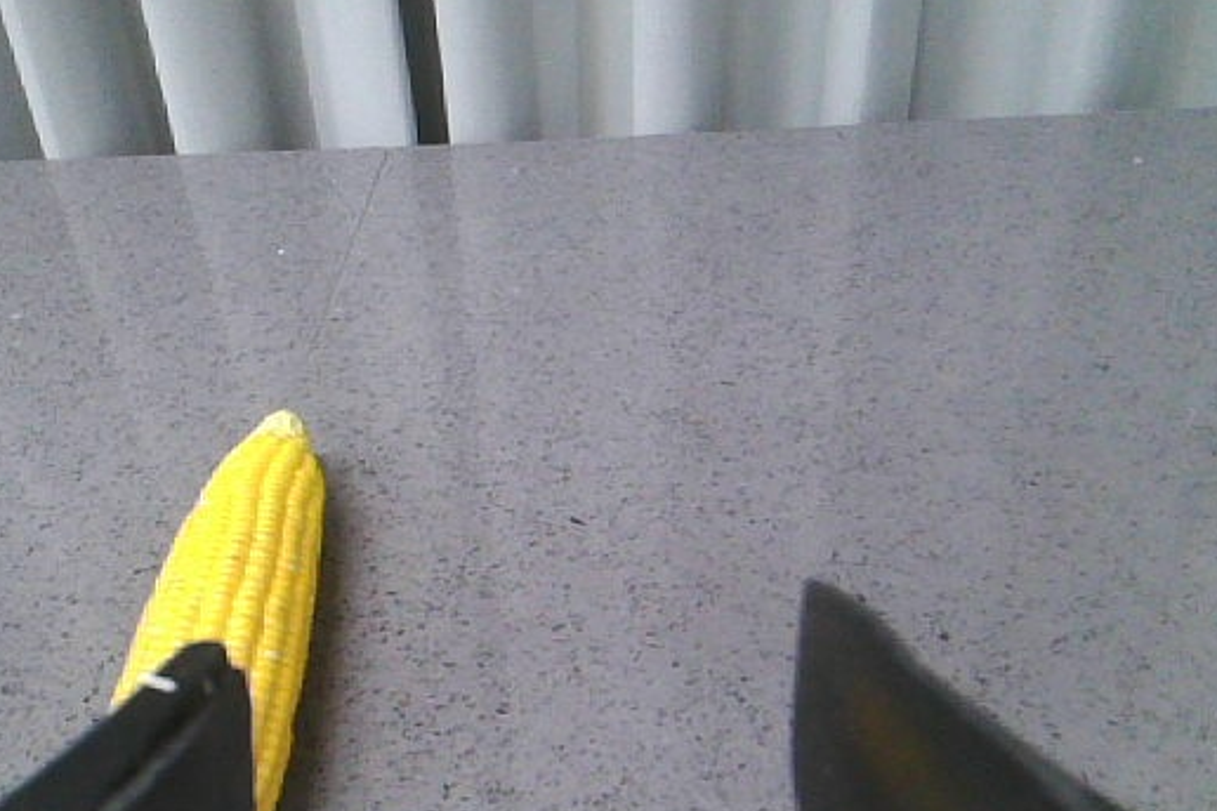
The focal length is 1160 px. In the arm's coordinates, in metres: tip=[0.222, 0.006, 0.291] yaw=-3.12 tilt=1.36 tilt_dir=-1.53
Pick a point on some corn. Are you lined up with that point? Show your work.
Corn: at (234, 588)
Going straight down, the gripper lands: below the image
Offset right in the image ≈ -0.097 m
Offset up in the image ≈ 0.171 m
Image right, in the arm's axes = (cos(yaw), sin(yaw)) = (cos(-3.12), sin(-3.12)) = (-1.000, -0.022)
Image up, in the arm's axes = (-sin(yaw), cos(yaw)) = (0.022, -1.000)
Move = offset right · image right + offset up · image up = -0.097 · (-1.000, -0.022) + 0.171 · (0.022, -1.000) = (0.101, -0.169) m
Target = tip + move = (0.222, 0.006) + (0.101, -0.169) = (0.323, -0.163) m
Distance to move = √(0.101² + (-0.169)²) = 0.197 m
Lined up (within 0.02 m)? 0.197 ≥ 0.02, so no
